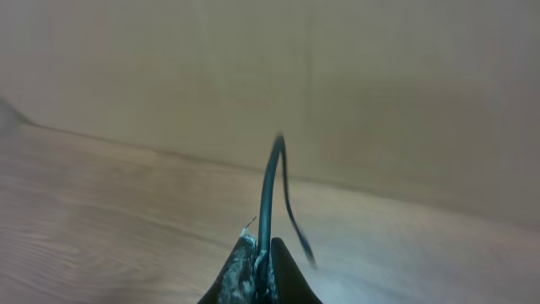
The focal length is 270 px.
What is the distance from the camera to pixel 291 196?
21.57 inches

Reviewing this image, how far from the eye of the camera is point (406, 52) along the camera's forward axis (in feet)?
0.999

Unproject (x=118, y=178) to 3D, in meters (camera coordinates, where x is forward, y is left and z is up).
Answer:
(0.640, 0.350, -0.066)

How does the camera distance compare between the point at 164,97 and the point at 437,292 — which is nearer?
the point at 437,292

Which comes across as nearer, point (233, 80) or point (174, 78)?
point (233, 80)

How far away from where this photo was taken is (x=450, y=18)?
0.265m

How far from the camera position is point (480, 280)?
416mm

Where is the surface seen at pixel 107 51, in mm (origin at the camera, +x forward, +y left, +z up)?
(451, 266, 164)

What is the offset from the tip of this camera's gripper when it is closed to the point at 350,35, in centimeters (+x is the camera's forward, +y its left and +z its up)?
(21.4, -9.4, 16.5)

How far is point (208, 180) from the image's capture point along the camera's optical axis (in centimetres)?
59.9

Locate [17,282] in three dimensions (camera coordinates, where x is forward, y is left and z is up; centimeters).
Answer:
(52.0, 47.9, -25.2)

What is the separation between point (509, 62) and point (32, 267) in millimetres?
821

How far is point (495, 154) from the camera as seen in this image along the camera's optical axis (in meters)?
0.375

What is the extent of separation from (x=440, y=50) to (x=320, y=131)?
0.652 ft

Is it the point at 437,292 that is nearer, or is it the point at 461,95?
the point at 461,95

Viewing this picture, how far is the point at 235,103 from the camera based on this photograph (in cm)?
45.3

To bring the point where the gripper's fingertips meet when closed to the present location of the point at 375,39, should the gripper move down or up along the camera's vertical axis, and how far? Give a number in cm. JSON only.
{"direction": "up", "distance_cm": 15.9}

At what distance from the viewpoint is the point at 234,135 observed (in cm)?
52.6

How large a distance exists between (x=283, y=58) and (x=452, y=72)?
0.197 meters

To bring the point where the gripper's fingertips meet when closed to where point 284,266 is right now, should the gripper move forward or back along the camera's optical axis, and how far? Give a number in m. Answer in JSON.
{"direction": "back", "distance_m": 0.024}

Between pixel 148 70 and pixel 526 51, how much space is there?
494 mm

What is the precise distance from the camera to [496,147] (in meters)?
0.365

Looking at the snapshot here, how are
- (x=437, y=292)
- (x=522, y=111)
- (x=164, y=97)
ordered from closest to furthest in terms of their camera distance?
(x=522, y=111), (x=437, y=292), (x=164, y=97)

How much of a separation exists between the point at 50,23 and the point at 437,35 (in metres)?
0.559

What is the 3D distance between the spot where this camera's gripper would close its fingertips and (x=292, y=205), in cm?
44.9

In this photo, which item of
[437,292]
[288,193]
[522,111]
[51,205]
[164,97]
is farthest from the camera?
[51,205]

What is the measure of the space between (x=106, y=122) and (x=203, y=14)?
17.03 inches
